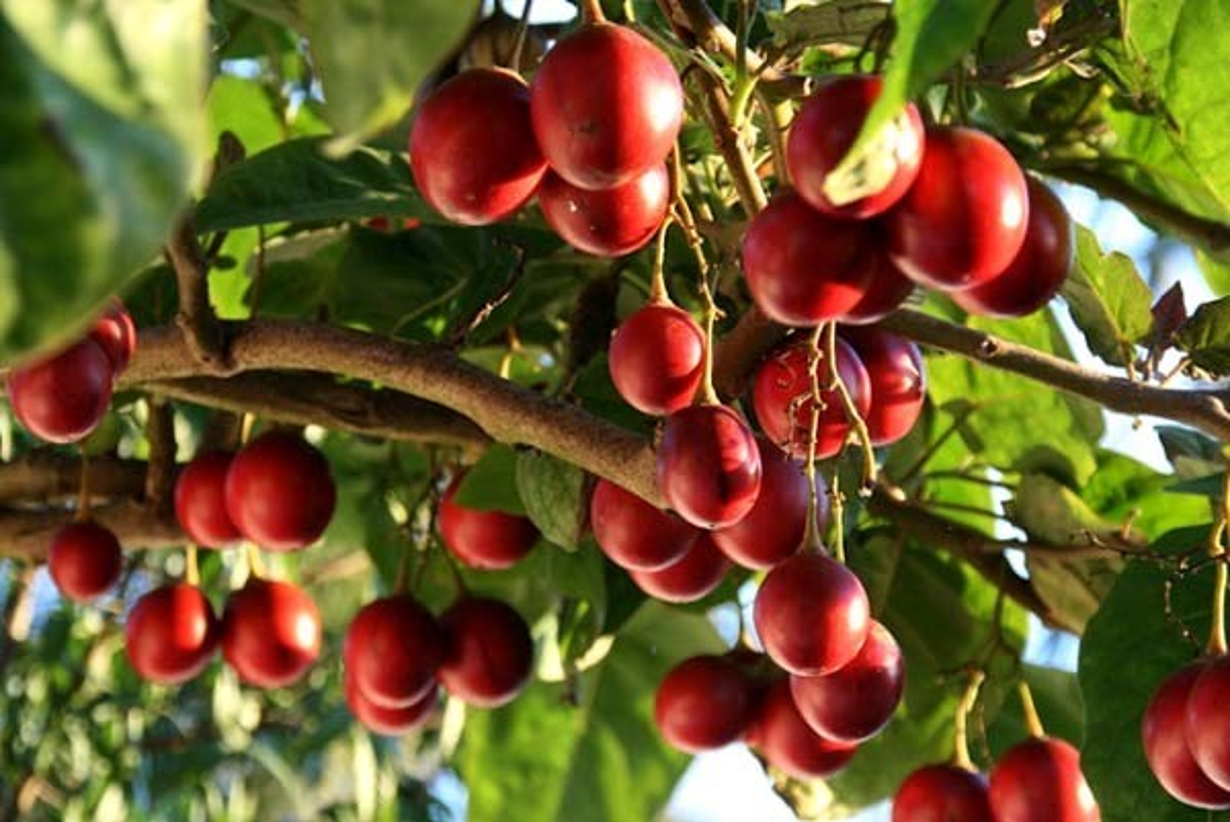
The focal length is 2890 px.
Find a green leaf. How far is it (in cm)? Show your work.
Position in the image: (1108, 300)
Endpoints: (1083, 226), (1128, 359)
Span in pixels = sqrt((1128 - 1083)^2 + (359 - 226)^2) = 140 px
Physical span ≈ 5.7 cm
Distance from the camera = focal length * physical span / span in pixels = 2890 * 5.7 / 140 = 117.7 cm
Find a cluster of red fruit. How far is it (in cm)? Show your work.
Position in the image: (558, 140)
Endpoints: (411, 160), (681, 124)
Span in pixels = sqrt((681 - 411)^2 + (160 - 124)^2) = 272 px
Physical span ≈ 8.7 cm
Distance from the camera = focal length * physical span / span in pixels = 2890 * 8.7 / 272 = 92.4 cm
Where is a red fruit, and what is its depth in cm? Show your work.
Position in the image: (605, 107)
Endpoints: (595, 187), (616, 25)
Span in pixels = sqrt((616 - 595)^2 + (187 - 25)^2) = 163 px
Physical span ≈ 5.0 cm
Distance from the camera = focal length * physical span / span in pixels = 2890 * 5.0 / 163 = 88.7 cm
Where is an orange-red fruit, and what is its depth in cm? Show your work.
Position in the image: (476, 146)
Endpoints: (472, 224), (480, 68)
Span in pixels = sqrt((480 - 472)^2 + (224 - 68)^2) = 156 px
Physical span ≈ 5.0 cm
Distance from the camera = focal length * physical span / span in pixels = 2890 * 5.0 / 156 = 92.6 cm
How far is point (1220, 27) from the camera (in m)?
1.01
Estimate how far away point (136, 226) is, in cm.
60.2
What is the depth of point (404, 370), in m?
1.12
